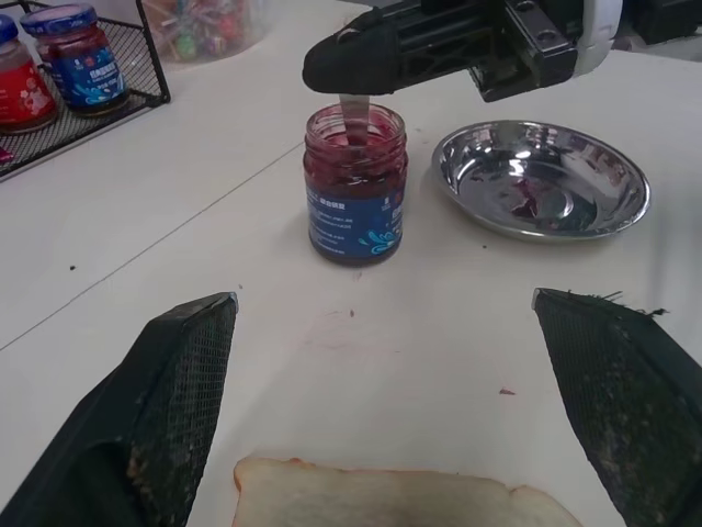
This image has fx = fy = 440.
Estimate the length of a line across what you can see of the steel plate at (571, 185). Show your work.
True size ~ 13.9 cm
Edges: (433, 168), (651, 195)
Size in pixels = sqrt((651 - 433)**2 + (195 - 168)**2) = 220 px
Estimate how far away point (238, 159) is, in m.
0.35
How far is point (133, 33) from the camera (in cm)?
39.4
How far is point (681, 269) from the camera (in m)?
0.26
